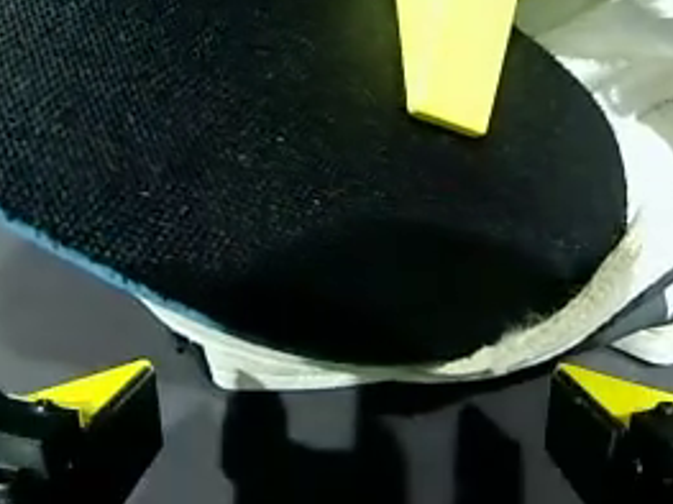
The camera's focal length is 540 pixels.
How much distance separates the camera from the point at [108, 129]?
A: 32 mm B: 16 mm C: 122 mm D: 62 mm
D
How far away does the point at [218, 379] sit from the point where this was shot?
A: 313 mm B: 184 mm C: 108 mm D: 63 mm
B
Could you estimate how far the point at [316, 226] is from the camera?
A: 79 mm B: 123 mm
A
